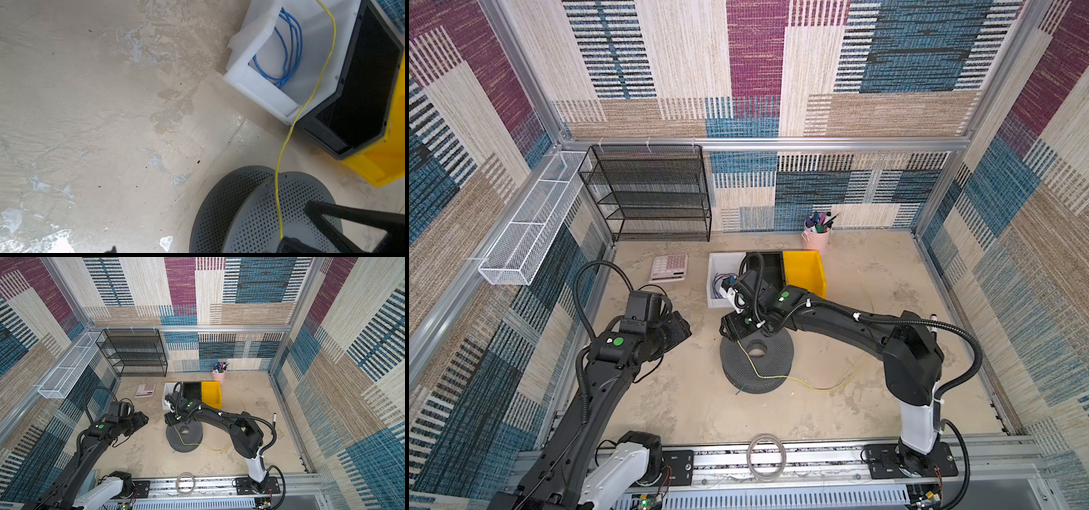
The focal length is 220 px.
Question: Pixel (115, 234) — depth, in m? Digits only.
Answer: 0.225

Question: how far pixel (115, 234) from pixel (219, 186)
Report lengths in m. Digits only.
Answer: 0.135

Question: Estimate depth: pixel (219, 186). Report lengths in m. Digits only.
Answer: 0.286

